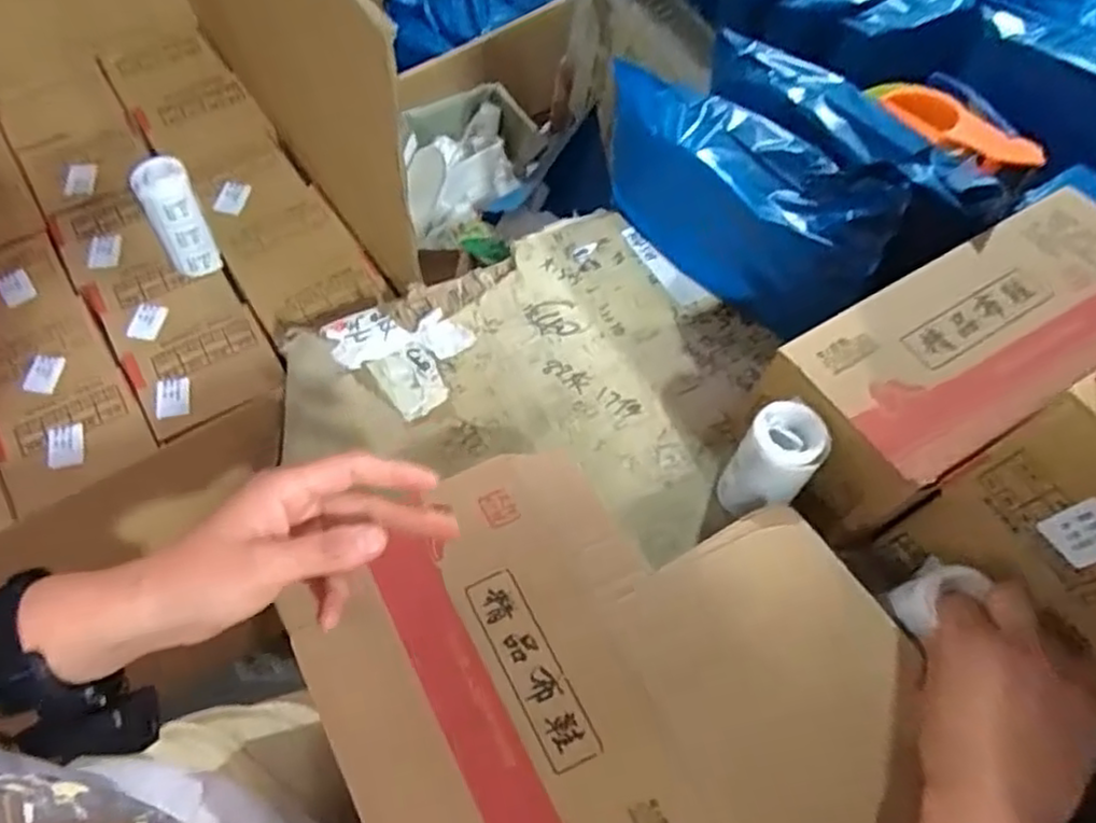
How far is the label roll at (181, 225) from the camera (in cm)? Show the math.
Edges: (148, 158), (207, 276)
True size ~ 12.8 cm
Size in pixels = sqrt((207 - 148)**2 + (276 - 158)**2) = 132 px
Focal length ~ 720 px
Distance from the camera = focal length * true size / size in pixels = 720 * 12.8 / 132 = 69.8 cm
